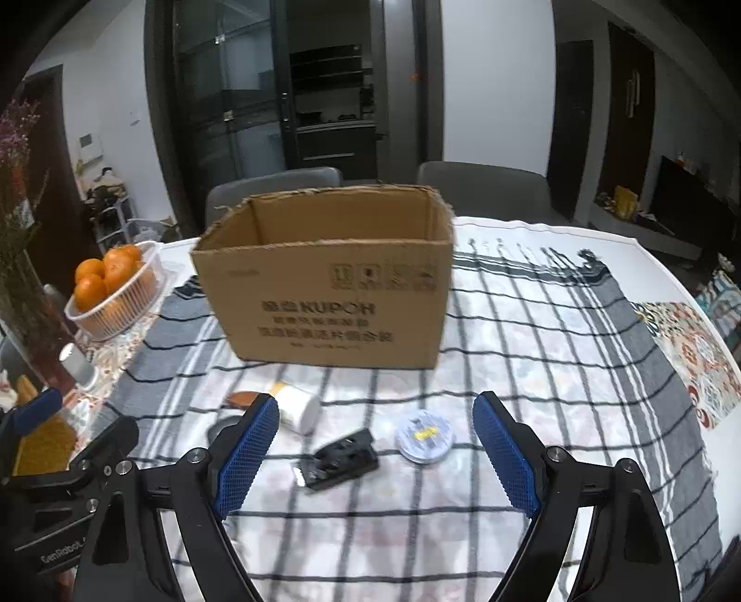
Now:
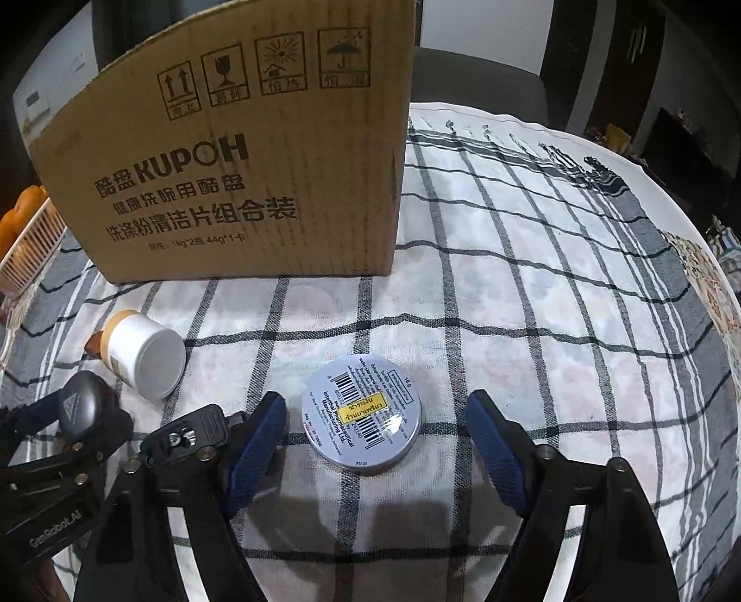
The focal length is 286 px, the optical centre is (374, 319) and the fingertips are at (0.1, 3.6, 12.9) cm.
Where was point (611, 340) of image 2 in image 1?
[570, 398]
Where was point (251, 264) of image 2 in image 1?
[358, 361]
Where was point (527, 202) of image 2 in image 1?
[522, 310]
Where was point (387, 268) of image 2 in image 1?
[434, 365]
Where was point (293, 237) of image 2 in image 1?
[388, 351]
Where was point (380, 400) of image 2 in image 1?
[435, 430]
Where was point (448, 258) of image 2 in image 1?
[468, 357]
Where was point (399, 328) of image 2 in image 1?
[441, 397]
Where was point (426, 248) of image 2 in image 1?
[455, 352]
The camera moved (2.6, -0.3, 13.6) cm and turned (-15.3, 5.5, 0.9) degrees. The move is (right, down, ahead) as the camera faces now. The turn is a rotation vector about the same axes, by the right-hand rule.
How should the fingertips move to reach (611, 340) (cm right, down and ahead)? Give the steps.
Match in image 1: (570, 398)
Lens distortion: too large to triangulate
Depth by eye ~ 14.7 cm
Right of the camera ~ 16.3 cm
Down from the camera ~ 1.5 cm
Offset = (right, down, depth) - fingertips = (16.3, 1.5, 14.7) - (0.1, 3.6, 12.9) = (16.2, -2.1, 1.8) cm
Between the fingers? no
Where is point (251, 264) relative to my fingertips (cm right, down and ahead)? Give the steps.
Match in image 1: (358, 361)
Lens distortion: too large to triangulate
Depth by eye ~ 15.2 cm
Right of the camera ~ -7.1 cm
Down from the camera ~ -3.2 cm
Offset = (right, down, depth) - fingertips = (-7.1, -3.2, 15.2) - (0.1, 3.6, 12.9) = (-7.2, -6.8, 2.3) cm
Between the fingers? no
